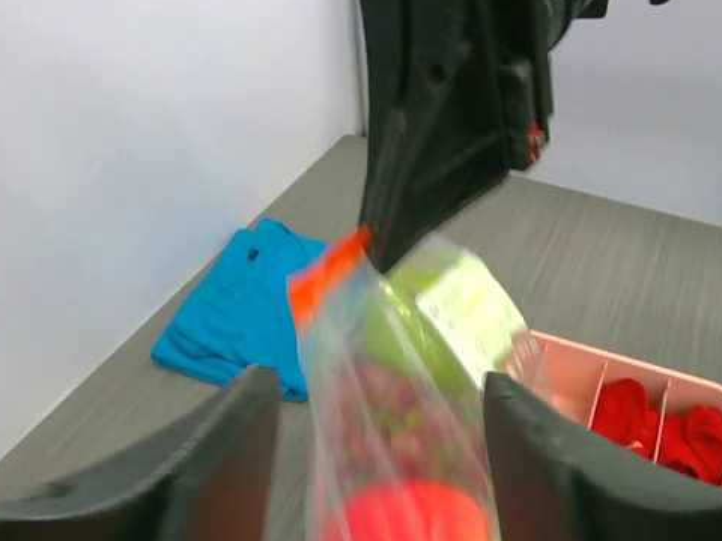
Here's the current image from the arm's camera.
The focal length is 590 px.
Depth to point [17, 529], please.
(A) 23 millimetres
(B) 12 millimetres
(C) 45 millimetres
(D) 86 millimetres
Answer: C
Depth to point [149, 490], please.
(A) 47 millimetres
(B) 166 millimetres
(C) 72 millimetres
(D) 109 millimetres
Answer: C
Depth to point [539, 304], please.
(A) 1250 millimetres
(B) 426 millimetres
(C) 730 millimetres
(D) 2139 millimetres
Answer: C
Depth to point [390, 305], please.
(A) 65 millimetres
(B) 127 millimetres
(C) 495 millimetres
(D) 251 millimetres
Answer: D
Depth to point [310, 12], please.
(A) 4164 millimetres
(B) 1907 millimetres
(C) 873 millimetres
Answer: C
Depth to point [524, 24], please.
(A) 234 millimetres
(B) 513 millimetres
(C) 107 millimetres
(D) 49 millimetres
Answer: A
